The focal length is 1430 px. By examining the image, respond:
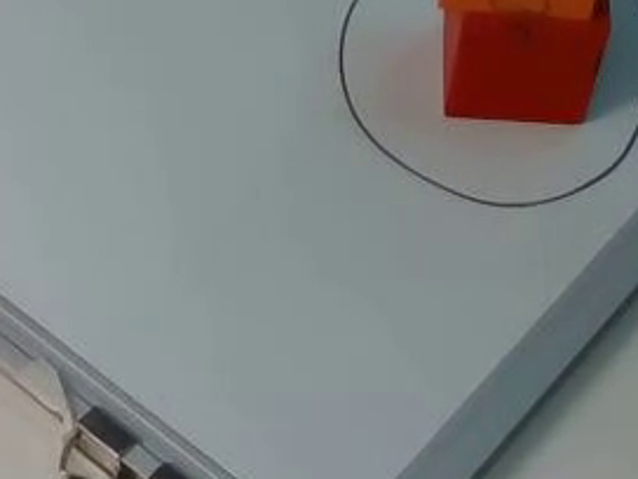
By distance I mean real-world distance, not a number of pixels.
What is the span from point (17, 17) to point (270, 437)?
8.01 inches

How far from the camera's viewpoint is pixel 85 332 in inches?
17.99

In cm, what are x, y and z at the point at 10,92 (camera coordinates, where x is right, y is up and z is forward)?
(-11.1, 5.3, 51.8)

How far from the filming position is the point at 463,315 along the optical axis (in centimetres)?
46.0

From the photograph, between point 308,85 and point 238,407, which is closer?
point 238,407

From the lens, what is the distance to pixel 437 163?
49.7 centimetres

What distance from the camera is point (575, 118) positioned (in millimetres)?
505

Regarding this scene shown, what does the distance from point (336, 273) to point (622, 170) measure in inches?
4.28

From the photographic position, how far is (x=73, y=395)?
443 millimetres

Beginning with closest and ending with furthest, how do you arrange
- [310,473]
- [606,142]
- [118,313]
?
[310,473]
[118,313]
[606,142]

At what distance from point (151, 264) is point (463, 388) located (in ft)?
0.362

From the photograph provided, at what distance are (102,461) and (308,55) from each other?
176 millimetres

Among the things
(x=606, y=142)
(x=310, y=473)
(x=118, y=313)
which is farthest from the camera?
(x=606, y=142)

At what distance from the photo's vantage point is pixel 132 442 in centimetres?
43.3

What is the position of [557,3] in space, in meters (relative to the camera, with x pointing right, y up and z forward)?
(0.076, 0.075, 0.459)

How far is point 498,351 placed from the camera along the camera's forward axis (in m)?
0.453

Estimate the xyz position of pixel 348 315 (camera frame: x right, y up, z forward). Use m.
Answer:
(0.009, -0.024, 0.460)

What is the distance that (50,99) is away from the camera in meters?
0.515

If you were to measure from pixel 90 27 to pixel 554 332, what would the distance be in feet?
0.686

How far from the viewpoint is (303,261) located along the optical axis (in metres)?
0.472

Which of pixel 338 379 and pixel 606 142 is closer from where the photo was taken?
pixel 338 379

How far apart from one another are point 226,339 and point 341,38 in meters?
0.136

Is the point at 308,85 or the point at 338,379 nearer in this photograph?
the point at 338,379
